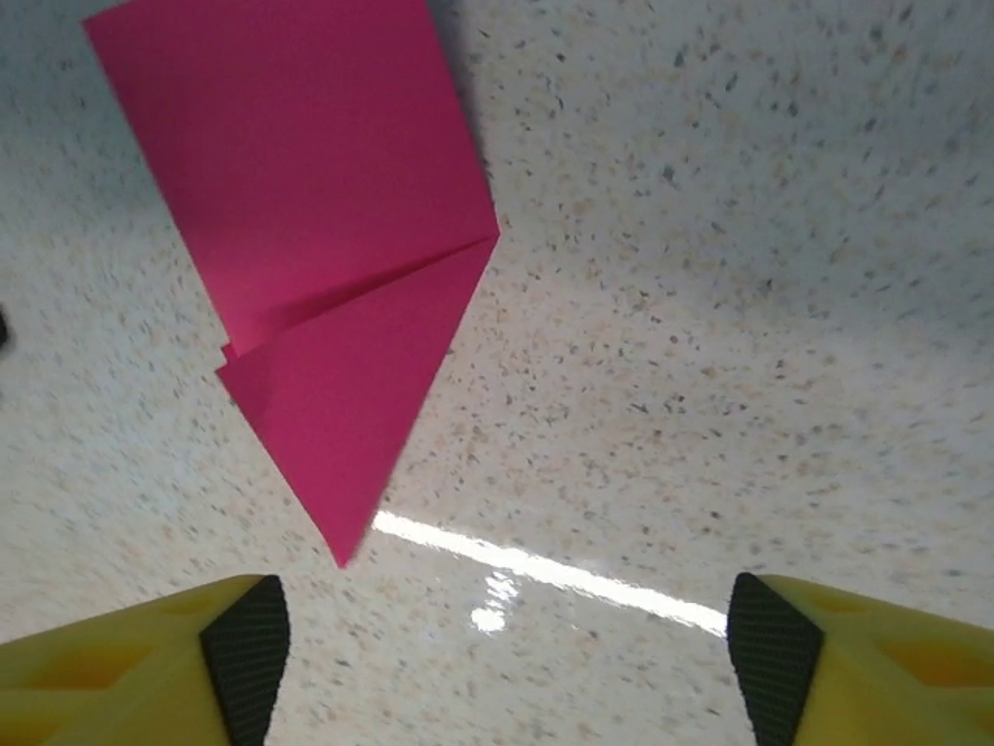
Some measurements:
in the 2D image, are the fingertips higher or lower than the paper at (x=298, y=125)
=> lower
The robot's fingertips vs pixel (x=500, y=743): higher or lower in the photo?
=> higher
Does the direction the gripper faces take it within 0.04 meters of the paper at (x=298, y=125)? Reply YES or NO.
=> NO
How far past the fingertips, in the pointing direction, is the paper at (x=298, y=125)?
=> 5.1 inches
